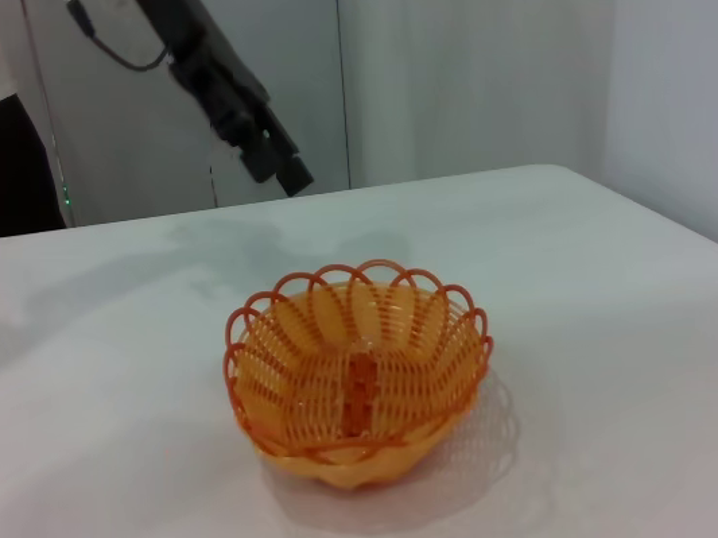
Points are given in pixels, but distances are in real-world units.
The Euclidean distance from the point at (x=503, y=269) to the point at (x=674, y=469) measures 24.3 cm.
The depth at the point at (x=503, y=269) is 62.1 cm.
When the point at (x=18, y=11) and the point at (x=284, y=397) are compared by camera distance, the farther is the point at (x=18, y=11).
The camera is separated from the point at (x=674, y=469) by 40.4 cm.
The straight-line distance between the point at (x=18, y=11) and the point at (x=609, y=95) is 137.4 cm.
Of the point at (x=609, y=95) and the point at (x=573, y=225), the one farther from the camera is the point at (x=609, y=95).
